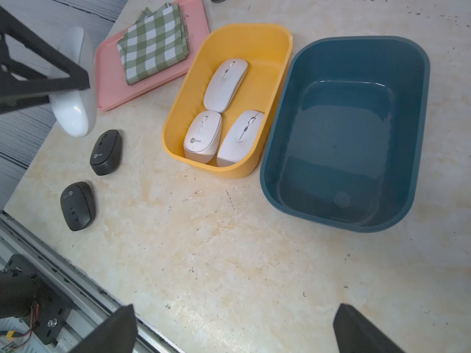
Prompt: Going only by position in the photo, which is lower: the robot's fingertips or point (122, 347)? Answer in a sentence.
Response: Point (122, 347) is lower in the photo.

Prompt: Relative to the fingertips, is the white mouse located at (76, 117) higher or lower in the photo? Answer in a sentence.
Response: In the photo, the white mouse located at (76, 117) appears higher than the fingertips.

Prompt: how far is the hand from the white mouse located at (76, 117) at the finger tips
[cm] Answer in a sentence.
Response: I'd put it at 23.8 centimetres.

